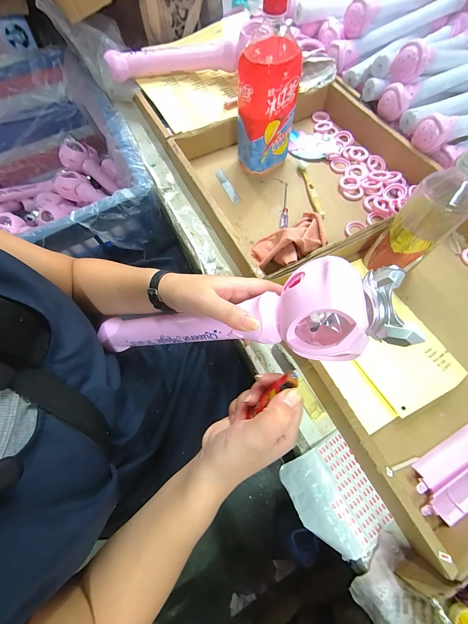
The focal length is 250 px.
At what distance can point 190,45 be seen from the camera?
1.617ft

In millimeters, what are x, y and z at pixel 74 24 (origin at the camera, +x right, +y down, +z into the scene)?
(-307, -553, 481)

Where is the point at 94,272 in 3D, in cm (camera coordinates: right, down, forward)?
(-18.7, -5.3, 33.6)

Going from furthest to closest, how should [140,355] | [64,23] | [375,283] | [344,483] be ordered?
[64,23], [140,355], [344,483], [375,283]

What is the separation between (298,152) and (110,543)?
2.185ft

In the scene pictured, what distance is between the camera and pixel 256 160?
46.1 cm

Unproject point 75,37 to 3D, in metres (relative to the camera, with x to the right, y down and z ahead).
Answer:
(-0.319, -0.553, 0.503)

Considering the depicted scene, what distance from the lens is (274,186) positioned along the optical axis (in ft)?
1.568

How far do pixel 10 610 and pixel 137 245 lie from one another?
19.83 inches

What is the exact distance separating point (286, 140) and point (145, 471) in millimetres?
587

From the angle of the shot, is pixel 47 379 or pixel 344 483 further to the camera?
pixel 344 483

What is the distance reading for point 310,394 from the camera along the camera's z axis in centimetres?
33.1

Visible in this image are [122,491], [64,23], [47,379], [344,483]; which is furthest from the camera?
[64,23]

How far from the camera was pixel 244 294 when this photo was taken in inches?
10.48

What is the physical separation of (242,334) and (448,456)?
28.8 centimetres

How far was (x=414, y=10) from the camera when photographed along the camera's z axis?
537mm

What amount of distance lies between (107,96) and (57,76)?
0.924 ft

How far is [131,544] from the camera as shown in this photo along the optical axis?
0.758 ft

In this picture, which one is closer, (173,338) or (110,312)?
(173,338)

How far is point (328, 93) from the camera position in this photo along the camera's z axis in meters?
0.515

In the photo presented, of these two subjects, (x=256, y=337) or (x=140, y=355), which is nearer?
(x=256, y=337)

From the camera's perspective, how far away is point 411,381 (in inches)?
12.51

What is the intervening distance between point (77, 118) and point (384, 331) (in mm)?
1045
